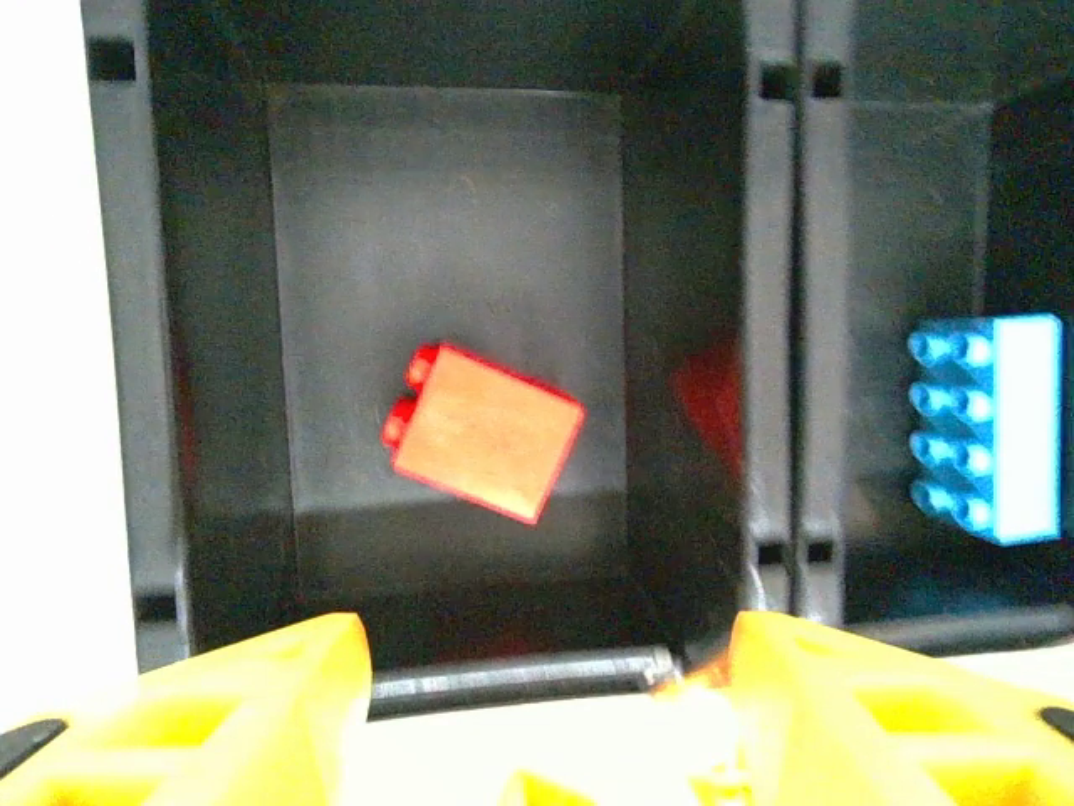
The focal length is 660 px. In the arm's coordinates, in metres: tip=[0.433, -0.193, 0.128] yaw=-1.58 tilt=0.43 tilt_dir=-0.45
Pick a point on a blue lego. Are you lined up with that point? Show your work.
Blue lego: at (989, 429)
Where the gripper would land: (482, 499)
Error right in the image ≈ 0.145 m
Error up in the image ≈ 0.018 m
Image right, in the arm's axes = (cos(yaw), sin(yaw)) = (cos(-1.58), sin(-1.58)) = (-0.009, -1.000)
Image up, in the arm's axes = (-sin(yaw), cos(yaw)) = (1.000, -0.009)
Move = error right · image right + error up · image up = 0.145 · (-0.009, -1.000) + 0.018 · (1.000, -0.009) = (0.017, -0.145) m
New position = tip + move = (0.433, -0.193) + (0.017, -0.145) = (0.450, -0.338) m
Length of the move = √(0.017² + (-0.145)²) = 0.146 m
Lined up (within 0.02 m)? 0.146 ≥ 0.02, so no
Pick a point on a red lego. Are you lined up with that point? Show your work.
Red lego: at (484, 430)
Where the gripper would land: (482, 499)
Error right in the image ≈ -0.002 m
Error up in the image ≈ 0.024 m
Image right, in the arm's axes = (cos(yaw), sin(yaw)) = (cos(-1.58), sin(-1.58)) = (-0.009, -1.000)
Image up, in the arm's axes = (-sin(yaw), cos(yaw)) = (1.000, -0.009)
Move = error right · image right + error up · image up = -0.002 · (-0.009, -1.000) + 0.024 · (1.000, -0.009) = (0.024, 0.002) m
New position = tip + move = (0.433, -0.193) + (0.024, 0.002) = (0.457, -0.191) m
Length of the move = √(0.024² + 0.002²) = 0.024 m
Lined up (within 0.02 m)? 0.024 ≥ 0.02, so no
